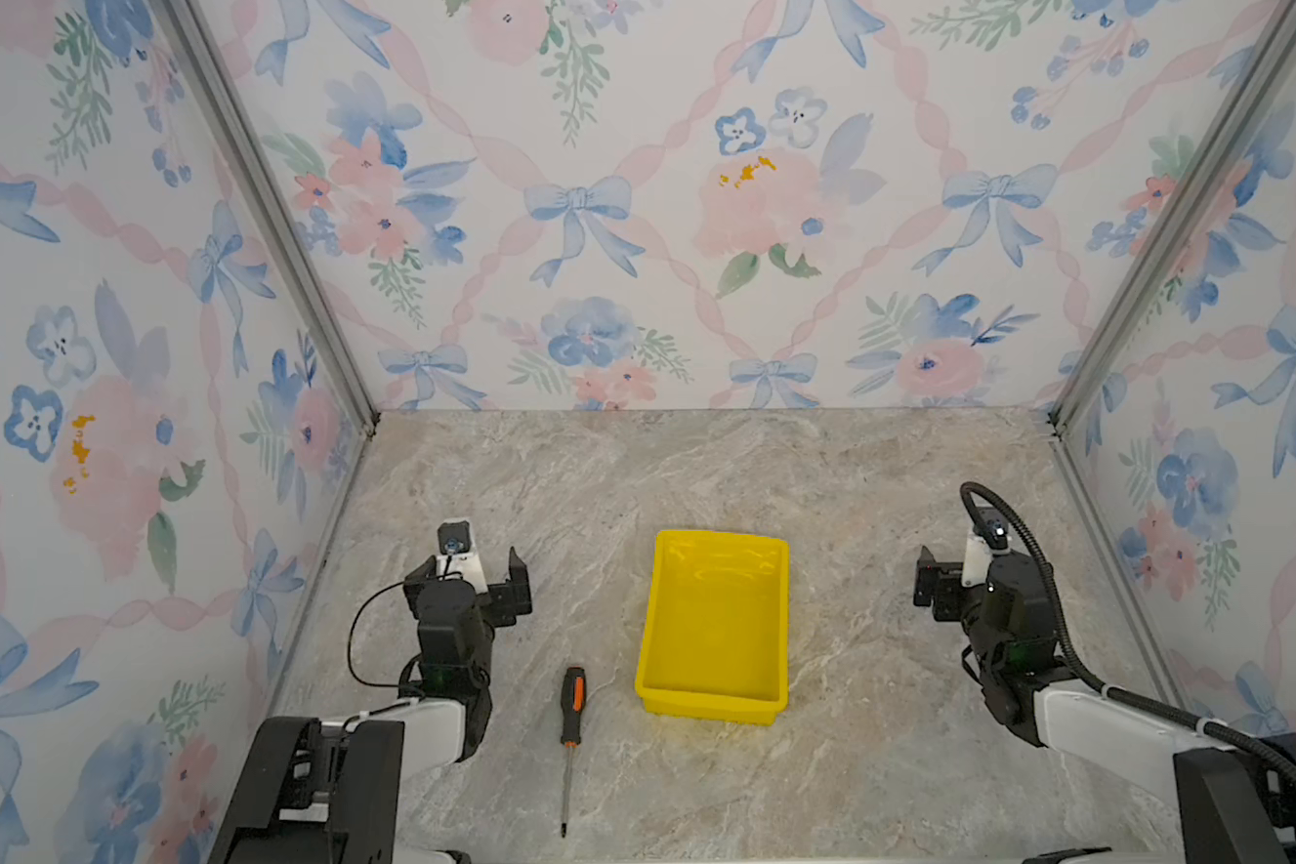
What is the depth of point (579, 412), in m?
1.239
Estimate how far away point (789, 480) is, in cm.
114.2
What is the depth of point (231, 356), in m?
0.905
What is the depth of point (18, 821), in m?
0.598
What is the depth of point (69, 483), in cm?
63.2
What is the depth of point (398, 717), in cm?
56.9
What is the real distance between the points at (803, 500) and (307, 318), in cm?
78.4
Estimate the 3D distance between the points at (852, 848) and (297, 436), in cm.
92.9
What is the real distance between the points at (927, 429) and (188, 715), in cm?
109.8
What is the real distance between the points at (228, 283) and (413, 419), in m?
0.376
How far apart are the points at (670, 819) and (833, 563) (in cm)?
41.8
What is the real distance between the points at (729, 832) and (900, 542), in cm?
48.1
